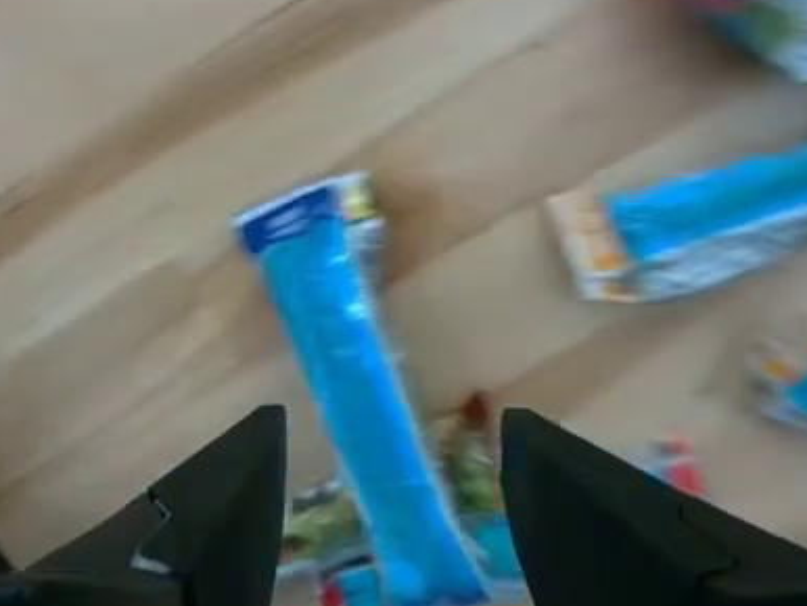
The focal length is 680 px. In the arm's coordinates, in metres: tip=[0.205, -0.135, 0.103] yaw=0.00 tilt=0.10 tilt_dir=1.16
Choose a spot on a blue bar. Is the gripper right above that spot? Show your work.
Blue bar: pixel (358, 416)
Going straight down, the gripper lands at: (357, 309)
Error right in the picture: about 0.000 m
Error up in the picture: about -0.028 m
Picture right, in the arm's axes = (cos(yaw), sin(yaw)) = (cos(0.00), sin(0.00)) = (1.000, 0.000)
Picture up, in the arm's axes = (-sin(yaw), cos(yaw)) = (0.000, 1.000)
Move = error right * picture right + error up * picture up = 0.000 * (1.000, 0.000) + (-0.028) * (0.000, 1.000) = (0.000, -0.028) m
Goal = tip + move = (0.205, -0.135) + (0.000, -0.028) = (0.205, -0.163) m
Distance to move = sqrt(0.000^2 + (-0.028)^2) = 0.028 m
Lined up (within 0.02 m)? 0.028 >= 0.02, so no
